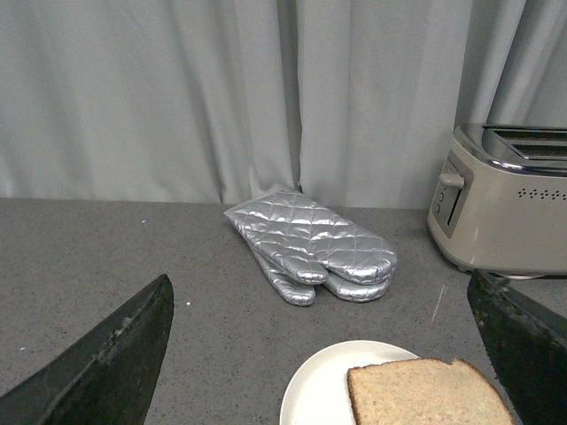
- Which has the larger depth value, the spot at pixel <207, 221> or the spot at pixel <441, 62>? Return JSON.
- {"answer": "spot at pixel <207, 221>"}
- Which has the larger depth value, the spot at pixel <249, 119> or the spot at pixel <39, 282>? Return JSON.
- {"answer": "spot at pixel <249, 119>"}
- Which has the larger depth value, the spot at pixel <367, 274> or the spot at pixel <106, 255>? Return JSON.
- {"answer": "spot at pixel <106, 255>"}
